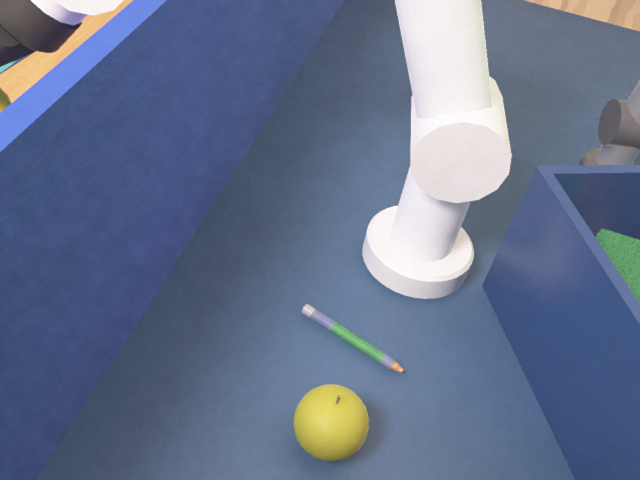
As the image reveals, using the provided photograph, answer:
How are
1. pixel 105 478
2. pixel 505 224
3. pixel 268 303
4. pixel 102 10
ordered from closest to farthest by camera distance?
pixel 105 478
pixel 102 10
pixel 268 303
pixel 505 224

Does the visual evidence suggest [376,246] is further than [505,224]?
No

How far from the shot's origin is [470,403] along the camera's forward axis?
0.679 m

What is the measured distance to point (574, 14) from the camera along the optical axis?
1.365 m

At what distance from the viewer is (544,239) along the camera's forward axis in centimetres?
67.0

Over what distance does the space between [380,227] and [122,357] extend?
1.002 feet

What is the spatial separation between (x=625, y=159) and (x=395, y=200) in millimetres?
305

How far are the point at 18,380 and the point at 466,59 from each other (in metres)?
0.426

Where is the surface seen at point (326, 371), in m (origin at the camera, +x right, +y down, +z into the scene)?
(0.006, 0.125, 0.680)

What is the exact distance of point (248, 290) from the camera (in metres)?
0.739

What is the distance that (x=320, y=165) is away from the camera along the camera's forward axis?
2.981 feet

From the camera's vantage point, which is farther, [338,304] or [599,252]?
[338,304]

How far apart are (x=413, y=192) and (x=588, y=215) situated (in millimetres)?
182

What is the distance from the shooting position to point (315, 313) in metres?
0.717

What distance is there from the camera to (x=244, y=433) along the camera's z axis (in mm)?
620

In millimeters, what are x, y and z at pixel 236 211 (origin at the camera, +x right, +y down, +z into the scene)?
(-96, -33, 823)

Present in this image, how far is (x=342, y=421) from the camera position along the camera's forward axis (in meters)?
0.579
